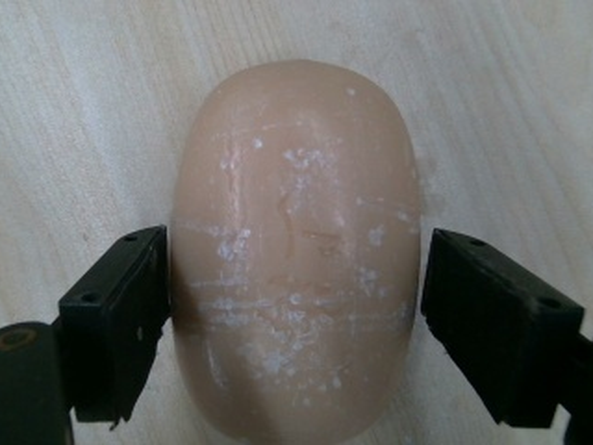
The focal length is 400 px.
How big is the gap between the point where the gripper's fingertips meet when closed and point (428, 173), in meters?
0.04

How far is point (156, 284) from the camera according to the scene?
0.260 feet

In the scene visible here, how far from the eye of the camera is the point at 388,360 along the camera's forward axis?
0.08 meters

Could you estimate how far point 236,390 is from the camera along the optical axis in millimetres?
75

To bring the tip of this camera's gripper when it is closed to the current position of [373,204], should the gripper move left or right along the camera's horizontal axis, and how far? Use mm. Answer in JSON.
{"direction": "right", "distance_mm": 17}

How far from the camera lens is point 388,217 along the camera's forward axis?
79 mm

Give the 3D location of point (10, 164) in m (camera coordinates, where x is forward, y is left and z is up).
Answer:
(0.101, 0.078, 0.016)

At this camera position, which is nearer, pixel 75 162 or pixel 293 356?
pixel 293 356

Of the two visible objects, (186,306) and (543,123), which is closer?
(186,306)

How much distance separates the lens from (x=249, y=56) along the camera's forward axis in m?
0.11

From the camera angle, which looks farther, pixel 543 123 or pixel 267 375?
pixel 543 123

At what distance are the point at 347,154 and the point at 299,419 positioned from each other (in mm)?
50

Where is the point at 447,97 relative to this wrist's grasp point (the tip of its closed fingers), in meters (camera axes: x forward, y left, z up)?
(0.002, -0.043, 0.043)

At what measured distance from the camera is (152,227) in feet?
0.32

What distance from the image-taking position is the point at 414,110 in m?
0.11

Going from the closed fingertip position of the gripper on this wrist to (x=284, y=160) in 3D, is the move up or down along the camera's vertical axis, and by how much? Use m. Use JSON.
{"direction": "up", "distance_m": 0.020}

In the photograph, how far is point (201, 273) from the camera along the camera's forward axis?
7.6 cm

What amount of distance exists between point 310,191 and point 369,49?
5.8cm

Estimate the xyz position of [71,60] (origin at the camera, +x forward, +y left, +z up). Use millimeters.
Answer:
(102, 60, 44)

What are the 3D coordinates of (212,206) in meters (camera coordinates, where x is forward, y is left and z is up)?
(0.075, 0.016, 0.003)

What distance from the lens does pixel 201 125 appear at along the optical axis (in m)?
0.08

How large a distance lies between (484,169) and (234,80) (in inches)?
2.95

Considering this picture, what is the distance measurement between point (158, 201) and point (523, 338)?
87mm

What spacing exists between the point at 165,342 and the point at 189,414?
23 millimetres
